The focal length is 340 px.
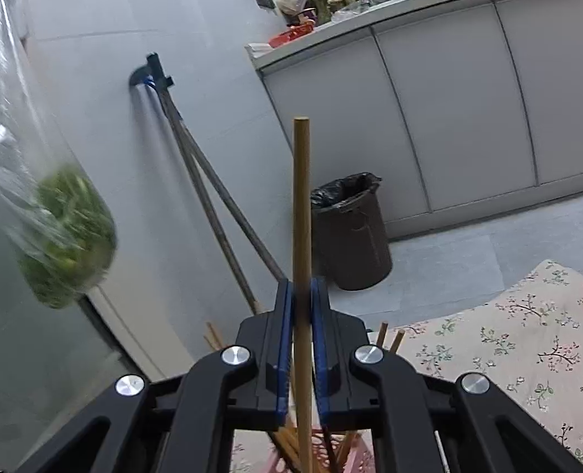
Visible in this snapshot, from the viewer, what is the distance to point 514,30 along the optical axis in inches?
28.06

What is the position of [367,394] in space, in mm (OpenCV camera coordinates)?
(16, 36, 69)

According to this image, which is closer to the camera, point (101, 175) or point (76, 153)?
point (76, 153)

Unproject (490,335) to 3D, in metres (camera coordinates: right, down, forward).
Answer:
(0.245, 0.129, 0.359)

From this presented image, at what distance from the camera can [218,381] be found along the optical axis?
0.069 meters

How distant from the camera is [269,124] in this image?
41.76 inches

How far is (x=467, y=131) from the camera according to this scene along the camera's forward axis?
3.052ft

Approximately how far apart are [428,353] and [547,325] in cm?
15.9

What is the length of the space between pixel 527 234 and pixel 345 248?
59.1 cm

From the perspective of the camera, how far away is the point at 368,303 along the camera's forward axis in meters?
0.977

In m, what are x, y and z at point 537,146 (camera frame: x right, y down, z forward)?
(0.799, -0.273, 0.864)

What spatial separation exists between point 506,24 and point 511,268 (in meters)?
0.725

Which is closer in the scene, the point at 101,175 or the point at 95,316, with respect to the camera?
the point at 95,316

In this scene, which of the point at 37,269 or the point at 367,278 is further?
the point at 367,278

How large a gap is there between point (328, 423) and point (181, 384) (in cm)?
3.4

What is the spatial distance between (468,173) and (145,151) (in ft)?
3.116

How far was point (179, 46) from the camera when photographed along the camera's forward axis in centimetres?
70.5

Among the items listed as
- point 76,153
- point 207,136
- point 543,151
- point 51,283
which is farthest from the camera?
point 543,151

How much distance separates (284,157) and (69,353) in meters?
0.922

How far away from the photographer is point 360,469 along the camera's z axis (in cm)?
23.6

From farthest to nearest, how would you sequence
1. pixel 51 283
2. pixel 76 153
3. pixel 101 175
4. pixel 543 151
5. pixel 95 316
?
pixel 543 151 → pixel 101 175 → pixel 76 153 → pixel 95 316 → pixel 51 283

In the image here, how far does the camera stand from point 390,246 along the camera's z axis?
3.937ft

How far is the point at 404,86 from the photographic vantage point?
92.9 centimetres
